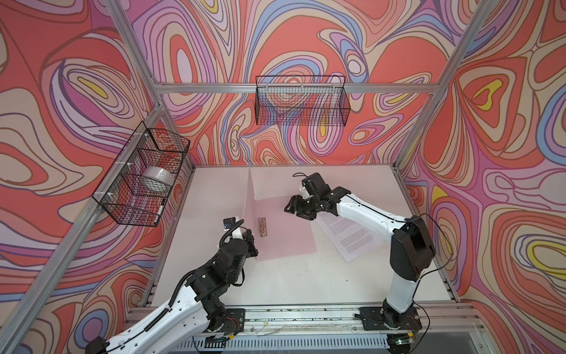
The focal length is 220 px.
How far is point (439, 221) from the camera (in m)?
0.95
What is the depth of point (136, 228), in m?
0.83
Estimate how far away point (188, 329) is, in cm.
57.6
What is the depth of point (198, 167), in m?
1.26
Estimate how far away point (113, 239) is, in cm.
70.9
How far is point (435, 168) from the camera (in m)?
0.97
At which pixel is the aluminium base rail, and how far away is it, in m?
(332, 327), 0.735 m
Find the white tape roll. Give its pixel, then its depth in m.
(155, 178), 0.725 m
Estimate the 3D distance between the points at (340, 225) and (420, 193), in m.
0.46
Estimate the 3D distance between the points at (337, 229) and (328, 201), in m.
0.38
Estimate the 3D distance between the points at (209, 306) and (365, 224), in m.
0.52
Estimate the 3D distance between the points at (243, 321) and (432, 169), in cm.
100.8
